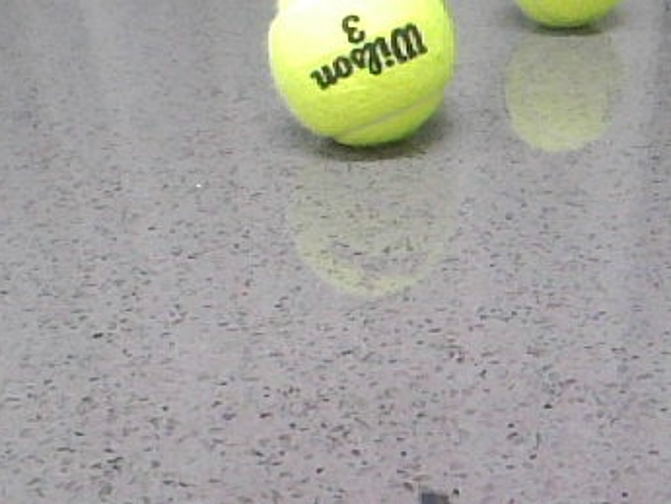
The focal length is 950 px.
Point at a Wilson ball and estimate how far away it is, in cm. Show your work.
Pixel: (360, 45)
Opposite edges: (269, 48), (454, 48)
Size in pixels = 454 - 269 = 185 px
Physical size ≈ 6.6 cm
Depth = focal length · physical size / size in pixels = 950 · 6.6 / 185 = 33.9 cm
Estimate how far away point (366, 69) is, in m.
0.331
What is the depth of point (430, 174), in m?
0.344
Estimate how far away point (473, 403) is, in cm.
22.7
